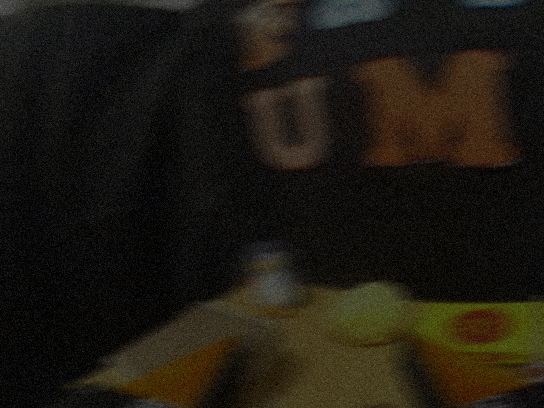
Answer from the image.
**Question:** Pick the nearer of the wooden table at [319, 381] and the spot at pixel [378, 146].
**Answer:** the wooden table at [319, 381]

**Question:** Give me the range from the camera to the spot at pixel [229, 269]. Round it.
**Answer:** 1.26 m

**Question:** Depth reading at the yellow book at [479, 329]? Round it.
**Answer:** 0.43 m

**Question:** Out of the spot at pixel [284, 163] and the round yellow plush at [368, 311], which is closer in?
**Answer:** the round yellow plush at [368, 311]

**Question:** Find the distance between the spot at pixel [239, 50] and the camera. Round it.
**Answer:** 1.02 m

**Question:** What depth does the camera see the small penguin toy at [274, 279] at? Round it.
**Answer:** 0.76 m

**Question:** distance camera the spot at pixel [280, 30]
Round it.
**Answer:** 0.86 m

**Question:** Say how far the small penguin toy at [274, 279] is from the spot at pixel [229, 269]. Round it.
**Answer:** 0.54 m

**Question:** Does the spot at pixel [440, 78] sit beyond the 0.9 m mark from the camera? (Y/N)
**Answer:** N

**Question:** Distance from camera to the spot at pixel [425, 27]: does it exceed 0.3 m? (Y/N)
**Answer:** Y

